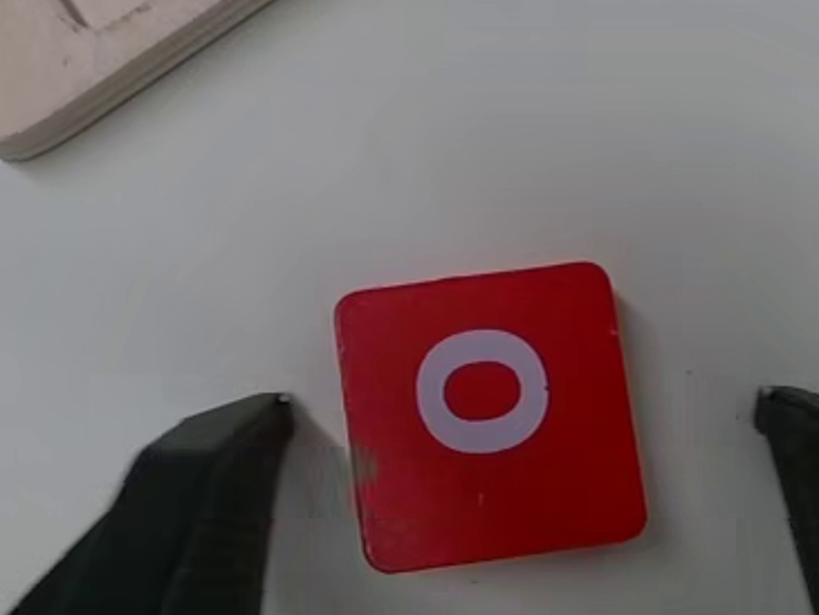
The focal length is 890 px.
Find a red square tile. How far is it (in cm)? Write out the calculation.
Pixel: (485, 384)
Endpoints: (469, 276), (508, 554)
Size in pixels = √((508 - 469)² + (554 - 276)²) = 281 px
True size ≈ 3.3 cm
Distance from the camera = focal length × true size / size in pixels = 890 × 3.3 / 281 = 10.5 cm
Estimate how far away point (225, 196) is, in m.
0.119
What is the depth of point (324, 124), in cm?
12.0
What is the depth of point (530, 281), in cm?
10.6
